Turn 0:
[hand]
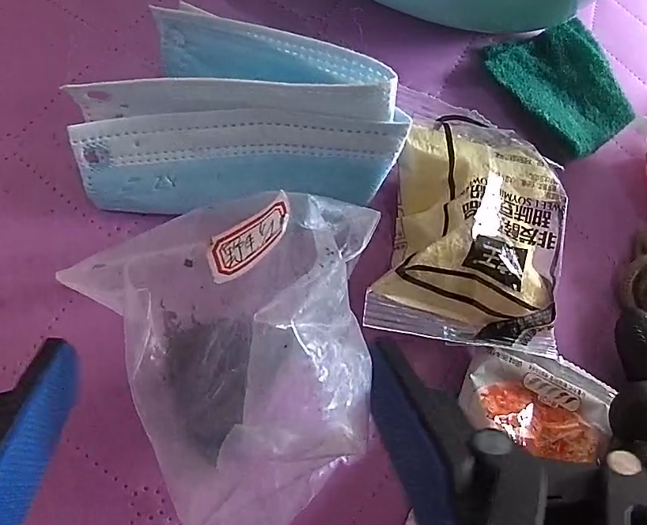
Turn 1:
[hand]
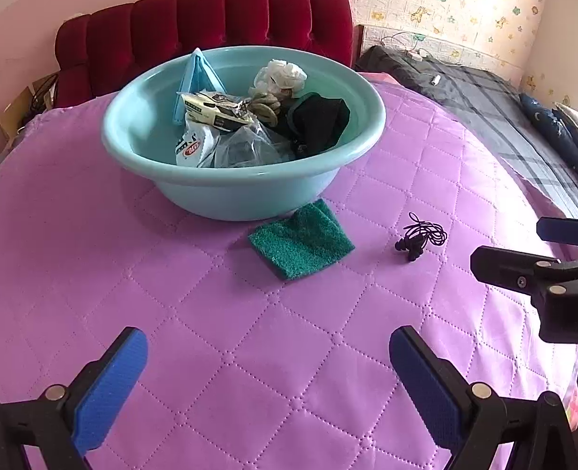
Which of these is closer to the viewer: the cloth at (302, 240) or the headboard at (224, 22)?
the cloth

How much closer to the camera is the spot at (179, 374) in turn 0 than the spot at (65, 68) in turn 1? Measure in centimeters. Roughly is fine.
67 cm

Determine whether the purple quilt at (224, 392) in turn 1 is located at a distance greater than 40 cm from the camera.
no

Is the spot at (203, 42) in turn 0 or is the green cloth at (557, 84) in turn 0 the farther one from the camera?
the green cloth at (557, 84) in turn 0

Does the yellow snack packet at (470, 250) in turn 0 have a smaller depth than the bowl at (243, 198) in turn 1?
yes

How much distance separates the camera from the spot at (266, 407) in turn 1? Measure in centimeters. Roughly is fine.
18 cm

